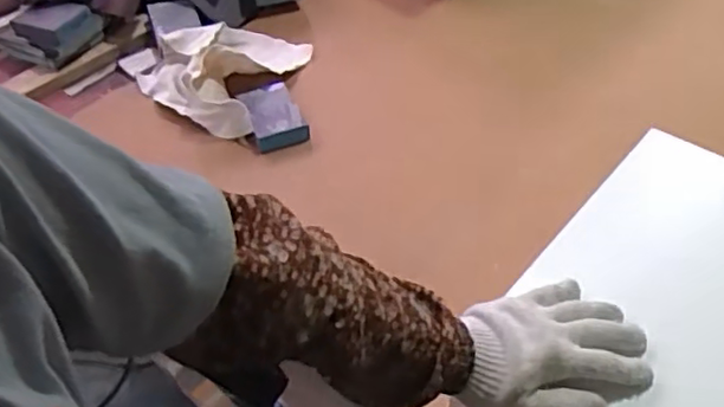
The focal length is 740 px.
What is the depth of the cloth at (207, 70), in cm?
107.0
